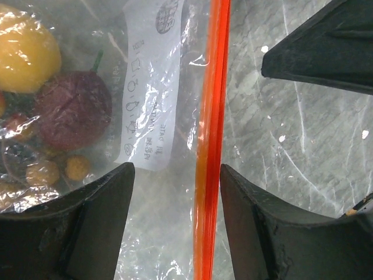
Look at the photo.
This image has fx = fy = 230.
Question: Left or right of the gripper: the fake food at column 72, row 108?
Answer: left

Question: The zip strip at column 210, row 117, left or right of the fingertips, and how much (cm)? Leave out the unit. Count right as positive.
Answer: +1.4

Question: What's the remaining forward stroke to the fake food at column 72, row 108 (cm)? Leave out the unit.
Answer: 4.1

